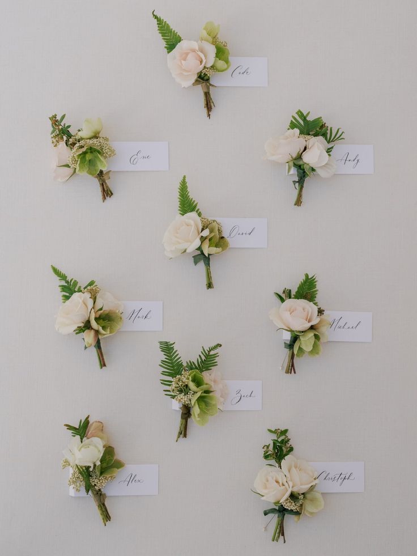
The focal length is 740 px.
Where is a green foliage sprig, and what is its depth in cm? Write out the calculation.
Location: (68, 284)
Endpoints: (50, 267), (81, 291)
Apparent size = sqrt((81 - 50)**2 + (291 - 267)**2) = 39 px
Physical size ~ 3.9 cm
Distance from the camera = focal length * physical size / apparent size = 740 * 3.9 / 39 = 74.0 cm
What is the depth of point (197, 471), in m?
0.76
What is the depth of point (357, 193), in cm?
77.4
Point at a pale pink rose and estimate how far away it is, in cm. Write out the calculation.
Location: (295, 315)
Endpoints: (269, 316), (316, 314)
Apparent size = sqrt((316 - 269)**2 + (316 - 314)**2) = 47 px
Physical size ~ 4.7 cm
Distance from the camera = focal length * physical size / apparent size = 740 * 4.7 / 47 = 74.0 cm
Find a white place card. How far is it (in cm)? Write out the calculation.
Location: (345, 326)
Endpoints: (282, 332), (371, 324)
Apparent size = sqrt((371 - 282)**2 + (332 - 324)**2) = 89 px
Physical size ~ 9.3 cm
Distance from the camera = focal length * physical size / apparent size = 740 * 9.3 / 89 = 77.3 cm
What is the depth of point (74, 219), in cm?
76.2
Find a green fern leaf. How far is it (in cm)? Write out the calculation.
Location: (170, 364)
Endpoints: (169, 342), (171, 397)
Apparent size = sqrt((171 - 169)**2 + (397 - 342)**2) = 55 px
Physical size ~ 5.5 cm
Distance from the camera = focal length * physical size / apparent size = 740 * 5.5 / 55 = 74.0 cm
